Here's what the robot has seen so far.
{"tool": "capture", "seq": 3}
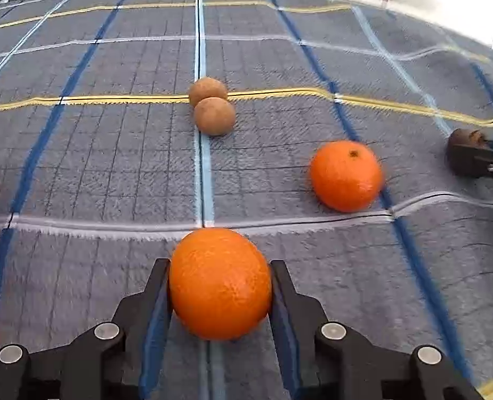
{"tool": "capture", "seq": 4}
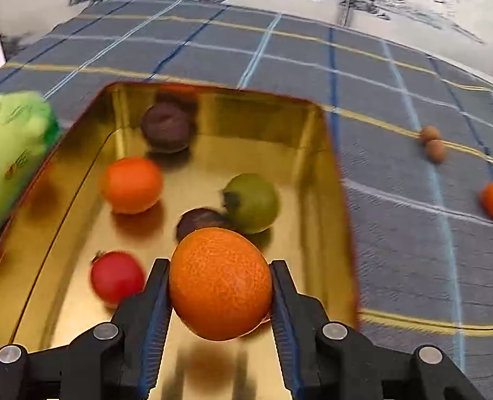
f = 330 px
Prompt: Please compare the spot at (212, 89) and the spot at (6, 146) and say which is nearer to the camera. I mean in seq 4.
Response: The spot at (6, 146).

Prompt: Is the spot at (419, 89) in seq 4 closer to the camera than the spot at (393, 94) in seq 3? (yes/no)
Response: No.

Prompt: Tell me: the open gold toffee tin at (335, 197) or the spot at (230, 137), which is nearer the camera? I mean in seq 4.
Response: The open gold toffee tin at (335, 197).

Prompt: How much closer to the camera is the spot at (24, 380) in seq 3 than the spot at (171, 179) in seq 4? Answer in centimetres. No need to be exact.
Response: 18 cm.

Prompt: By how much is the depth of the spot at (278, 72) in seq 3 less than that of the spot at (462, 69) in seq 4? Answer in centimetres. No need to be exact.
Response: 28 cm.

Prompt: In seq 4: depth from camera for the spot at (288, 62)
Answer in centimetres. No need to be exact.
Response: 40 cm.

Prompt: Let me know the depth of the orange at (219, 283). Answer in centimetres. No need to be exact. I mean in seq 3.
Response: 10 cm.

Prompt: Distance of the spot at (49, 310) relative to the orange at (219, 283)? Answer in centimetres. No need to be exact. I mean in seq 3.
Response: 8 cm.

